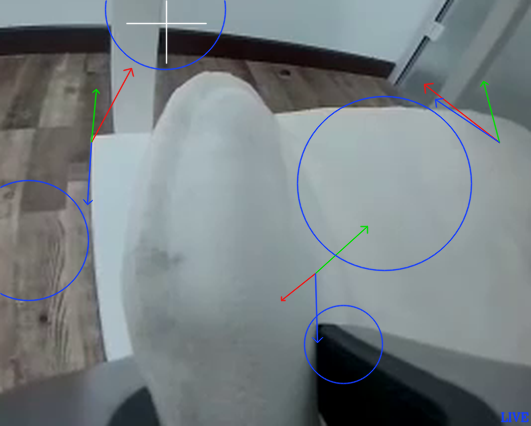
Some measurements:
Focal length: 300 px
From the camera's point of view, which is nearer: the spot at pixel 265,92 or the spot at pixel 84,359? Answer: The spot at pixel 84,359
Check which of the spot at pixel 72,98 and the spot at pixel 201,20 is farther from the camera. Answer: The spot at pixel 201,20
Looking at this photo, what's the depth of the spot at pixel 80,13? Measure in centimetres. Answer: Approximately 81.1cm
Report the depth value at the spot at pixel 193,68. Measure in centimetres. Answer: Approximately 102.4cm
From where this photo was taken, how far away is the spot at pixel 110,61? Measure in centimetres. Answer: Approximately 93.0cm
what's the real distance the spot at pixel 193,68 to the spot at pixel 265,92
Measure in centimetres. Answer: Approximately 28.3cm
